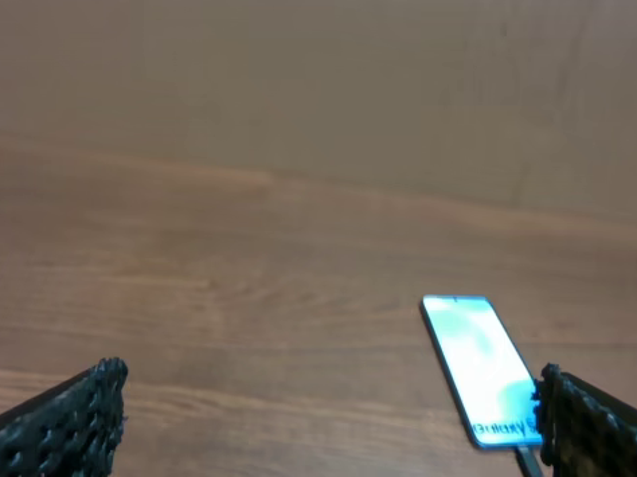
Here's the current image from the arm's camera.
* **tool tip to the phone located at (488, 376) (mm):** 315
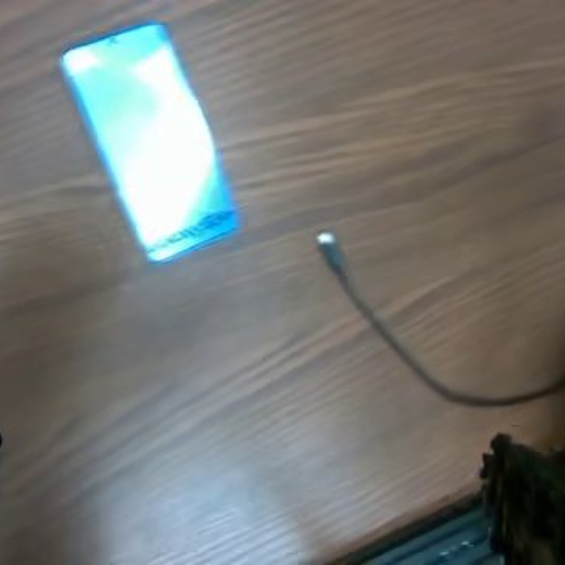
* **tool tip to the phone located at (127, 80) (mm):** 320
